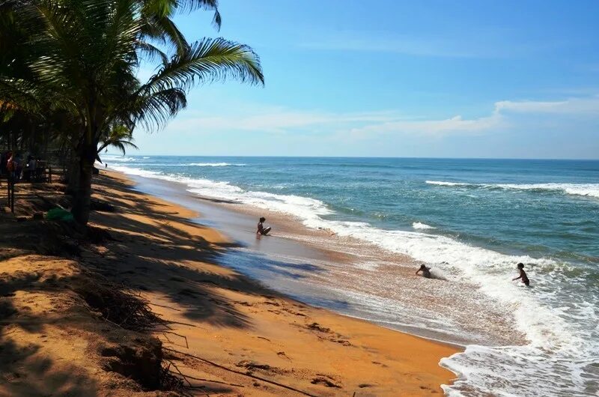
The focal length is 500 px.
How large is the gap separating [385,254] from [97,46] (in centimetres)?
936

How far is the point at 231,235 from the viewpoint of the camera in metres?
16.2

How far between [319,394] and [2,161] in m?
20.1

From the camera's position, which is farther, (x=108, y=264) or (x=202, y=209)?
(x=202, y=209)

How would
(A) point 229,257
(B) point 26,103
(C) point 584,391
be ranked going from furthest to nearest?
(A) point 229,257, (B) point 26,103, (C) point 584,391

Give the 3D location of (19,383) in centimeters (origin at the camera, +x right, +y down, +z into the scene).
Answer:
(-163, 108, 293)

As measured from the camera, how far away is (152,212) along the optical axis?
1983 centimetres

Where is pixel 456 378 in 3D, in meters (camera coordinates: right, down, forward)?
(1.84, 2.11, 5.88)

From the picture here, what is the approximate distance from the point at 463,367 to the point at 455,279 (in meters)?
5.94

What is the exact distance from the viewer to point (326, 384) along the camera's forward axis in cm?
483

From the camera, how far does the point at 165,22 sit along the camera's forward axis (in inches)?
586

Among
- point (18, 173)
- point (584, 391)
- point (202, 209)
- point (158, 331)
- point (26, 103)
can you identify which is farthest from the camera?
point (202, 209)

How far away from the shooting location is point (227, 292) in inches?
318

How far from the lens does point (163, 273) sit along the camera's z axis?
8.26 metres

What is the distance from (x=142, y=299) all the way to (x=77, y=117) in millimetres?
7663

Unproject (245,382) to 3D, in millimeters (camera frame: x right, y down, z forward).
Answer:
(-463, 1569, 4289)

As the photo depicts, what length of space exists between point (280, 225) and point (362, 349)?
13.4m

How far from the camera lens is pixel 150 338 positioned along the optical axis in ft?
12.4

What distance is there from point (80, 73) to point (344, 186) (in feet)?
119

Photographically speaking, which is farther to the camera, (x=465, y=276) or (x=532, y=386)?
(x=465, y=276)

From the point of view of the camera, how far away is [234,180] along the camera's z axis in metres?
52.2

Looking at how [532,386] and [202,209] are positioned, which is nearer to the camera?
[532,386]

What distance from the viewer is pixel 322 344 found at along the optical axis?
6.26m
